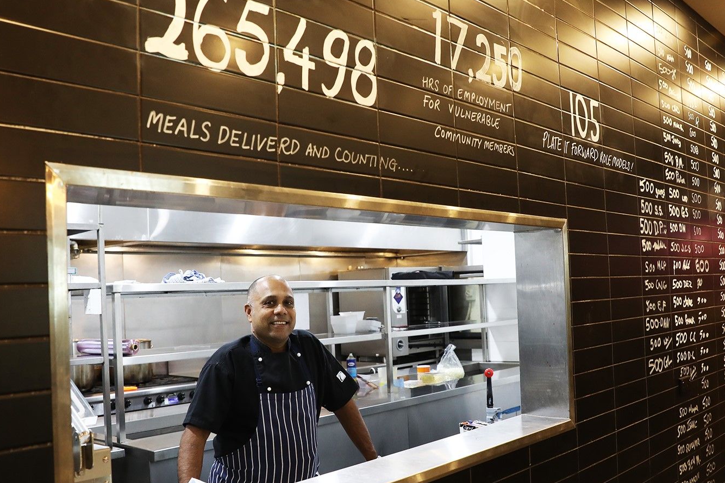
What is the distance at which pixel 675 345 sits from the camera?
312 centimetres

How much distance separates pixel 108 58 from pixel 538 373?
1.81m

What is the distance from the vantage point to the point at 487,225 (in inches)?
85.1

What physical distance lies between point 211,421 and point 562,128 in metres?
1.61

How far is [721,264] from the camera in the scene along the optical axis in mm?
3712

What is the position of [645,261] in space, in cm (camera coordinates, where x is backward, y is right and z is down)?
(-295, 122, 9)

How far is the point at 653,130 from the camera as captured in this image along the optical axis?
3.10 metres

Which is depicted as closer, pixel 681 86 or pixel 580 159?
pixel 580 159

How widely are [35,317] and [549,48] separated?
196 centimetres

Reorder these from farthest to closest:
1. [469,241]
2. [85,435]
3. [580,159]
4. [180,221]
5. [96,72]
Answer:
[469,241] > [180,221] > [580,159] > [85,435] > [96,72]

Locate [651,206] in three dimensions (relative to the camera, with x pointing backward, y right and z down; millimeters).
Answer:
(-3045, 1277, -156)

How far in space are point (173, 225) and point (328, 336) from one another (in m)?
1.53

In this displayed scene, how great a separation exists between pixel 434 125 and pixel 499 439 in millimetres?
968

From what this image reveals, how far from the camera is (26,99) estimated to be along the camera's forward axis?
1170mm

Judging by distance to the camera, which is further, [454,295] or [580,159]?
[454,295]

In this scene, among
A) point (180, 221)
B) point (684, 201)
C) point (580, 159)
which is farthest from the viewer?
point (180, 221)

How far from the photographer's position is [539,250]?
8.05 ft

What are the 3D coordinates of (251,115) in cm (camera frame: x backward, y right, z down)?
(-150, -24, -27)

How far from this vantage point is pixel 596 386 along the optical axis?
253 cm

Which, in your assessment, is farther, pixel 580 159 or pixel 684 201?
pixel 684 201

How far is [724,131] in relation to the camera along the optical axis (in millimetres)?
3959

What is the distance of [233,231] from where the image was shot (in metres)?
5.56
